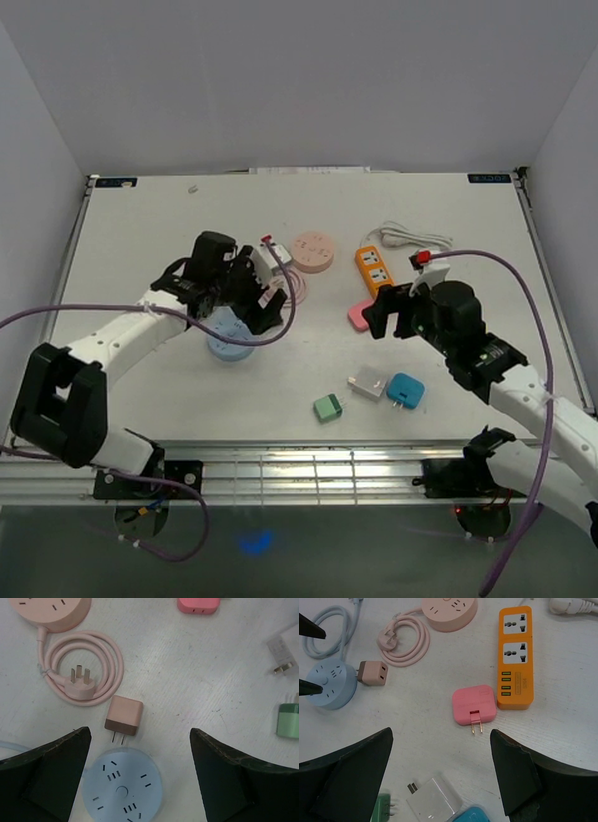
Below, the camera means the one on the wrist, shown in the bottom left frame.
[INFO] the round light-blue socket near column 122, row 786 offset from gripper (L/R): Left: 24mm.
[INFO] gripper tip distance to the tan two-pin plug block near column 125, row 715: 84mm.
